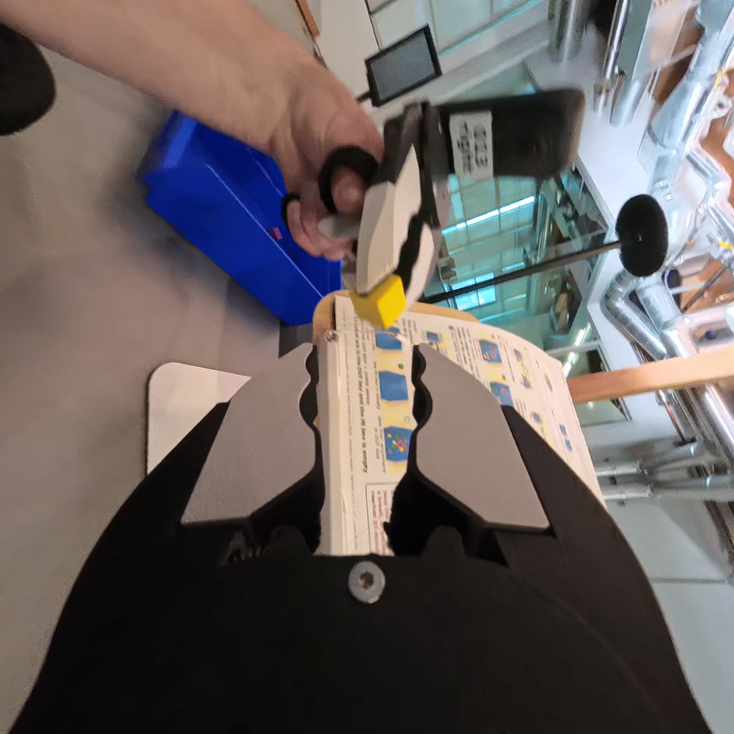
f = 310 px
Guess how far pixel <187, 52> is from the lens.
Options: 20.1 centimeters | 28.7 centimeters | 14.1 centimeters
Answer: 20.1 centimeters
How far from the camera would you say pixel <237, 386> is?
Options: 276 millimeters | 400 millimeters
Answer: 400 millimeters
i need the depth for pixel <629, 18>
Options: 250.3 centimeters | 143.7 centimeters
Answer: 250.3 centimeters
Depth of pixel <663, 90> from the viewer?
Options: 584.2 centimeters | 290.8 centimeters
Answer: 290.8 centimeters
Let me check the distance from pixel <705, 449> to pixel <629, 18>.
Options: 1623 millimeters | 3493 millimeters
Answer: 3493 millimeters
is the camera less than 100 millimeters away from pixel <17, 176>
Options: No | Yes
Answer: No
